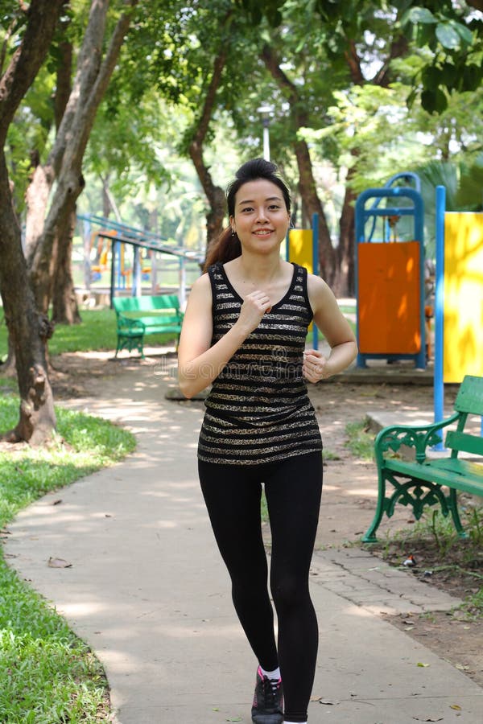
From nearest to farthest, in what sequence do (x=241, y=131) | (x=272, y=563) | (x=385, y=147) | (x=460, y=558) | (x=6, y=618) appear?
(x=272, y=563), (x=6, y=618), (x=460, y=558), (x=241, y=131), (x=385, y=147)

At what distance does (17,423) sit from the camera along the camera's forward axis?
10078 mm

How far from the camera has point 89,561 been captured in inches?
227

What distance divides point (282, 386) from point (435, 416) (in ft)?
17.8

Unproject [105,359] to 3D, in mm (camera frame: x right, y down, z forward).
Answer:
(-2355, -49, 18250)

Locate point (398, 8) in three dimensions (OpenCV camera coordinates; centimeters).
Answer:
(84, -190, 567)

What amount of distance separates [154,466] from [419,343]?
6417 mm

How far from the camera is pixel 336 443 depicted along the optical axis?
9.94 m

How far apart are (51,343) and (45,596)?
15285mm

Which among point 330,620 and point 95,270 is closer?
point 330,620

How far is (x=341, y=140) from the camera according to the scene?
26719 millimetres

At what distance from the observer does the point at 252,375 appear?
3260 mm

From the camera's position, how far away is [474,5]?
7.59 meters

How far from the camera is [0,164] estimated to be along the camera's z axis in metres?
8.96

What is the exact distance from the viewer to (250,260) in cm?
337

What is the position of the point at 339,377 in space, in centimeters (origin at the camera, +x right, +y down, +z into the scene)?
(131, 21, 1420)

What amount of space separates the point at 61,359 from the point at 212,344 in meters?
14.8

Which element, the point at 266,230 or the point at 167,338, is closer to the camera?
the point at 266,230

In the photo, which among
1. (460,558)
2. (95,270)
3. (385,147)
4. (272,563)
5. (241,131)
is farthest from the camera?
(95,270)

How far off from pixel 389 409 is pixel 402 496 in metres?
6.01

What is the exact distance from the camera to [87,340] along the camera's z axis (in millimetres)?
20891

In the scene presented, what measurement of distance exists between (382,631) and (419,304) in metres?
10.1
